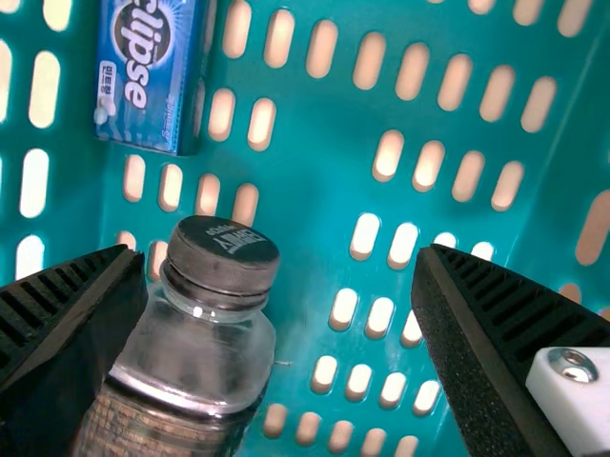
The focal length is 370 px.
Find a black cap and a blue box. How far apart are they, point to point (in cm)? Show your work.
Black cap: at (216, 252), depth ≈ 12.2 cm
Blue box: at (147, 40), depth ≈ 13.3 cm
Gap across the image ≈ 8.1 cm
Depth gap = 13.3 − 12.2 = 1.1 cm
Distance = √(gap across the image² + depth gap²) = √(8.1² + 1.1²) = 8.2 cm
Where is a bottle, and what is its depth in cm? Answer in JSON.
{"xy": [183, 390], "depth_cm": 11.4}
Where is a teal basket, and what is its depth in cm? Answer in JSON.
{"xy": [481, 151], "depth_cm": 15.8}
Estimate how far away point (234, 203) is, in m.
0.169
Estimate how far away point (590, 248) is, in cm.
13.0
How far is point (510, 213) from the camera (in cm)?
16.3
